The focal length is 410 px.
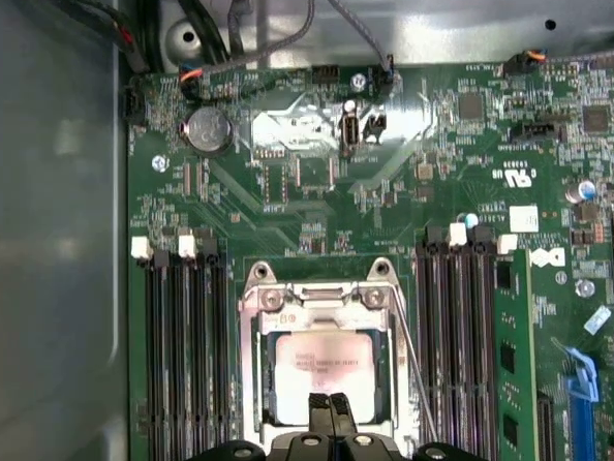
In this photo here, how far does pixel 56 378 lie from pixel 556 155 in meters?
0.226

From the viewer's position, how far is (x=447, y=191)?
19.0 centimetres

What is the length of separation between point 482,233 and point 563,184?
55 mm

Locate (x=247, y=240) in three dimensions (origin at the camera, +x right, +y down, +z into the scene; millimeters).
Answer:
(-27, 5, 189)

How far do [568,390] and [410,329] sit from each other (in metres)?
0.076

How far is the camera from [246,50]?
0.211 m

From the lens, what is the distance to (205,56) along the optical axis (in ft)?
0.680

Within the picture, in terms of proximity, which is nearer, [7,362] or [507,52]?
[7,362]

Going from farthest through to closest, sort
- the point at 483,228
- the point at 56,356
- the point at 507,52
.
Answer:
the point at 507,52 > the point at 483,228 > the point at 56,356

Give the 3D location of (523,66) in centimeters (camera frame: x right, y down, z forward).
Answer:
(9.7, -7.3, 18.4)

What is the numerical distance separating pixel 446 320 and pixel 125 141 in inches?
6.70

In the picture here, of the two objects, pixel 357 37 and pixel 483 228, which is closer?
pixel 483 228

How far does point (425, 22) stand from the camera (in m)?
0.209

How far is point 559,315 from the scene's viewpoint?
18.6cm

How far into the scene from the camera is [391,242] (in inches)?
7.41

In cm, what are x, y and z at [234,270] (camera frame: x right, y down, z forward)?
(-3.4, 1.8, 18.8)

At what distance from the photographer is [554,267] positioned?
0.614ft

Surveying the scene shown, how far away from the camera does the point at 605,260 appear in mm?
187

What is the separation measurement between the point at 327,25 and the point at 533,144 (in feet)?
0.382

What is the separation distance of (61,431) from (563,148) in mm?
239

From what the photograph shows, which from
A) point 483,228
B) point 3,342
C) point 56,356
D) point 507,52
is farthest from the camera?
point 507,52

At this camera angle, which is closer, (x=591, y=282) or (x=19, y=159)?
(x=19, y=159)

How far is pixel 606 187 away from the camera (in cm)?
18.9
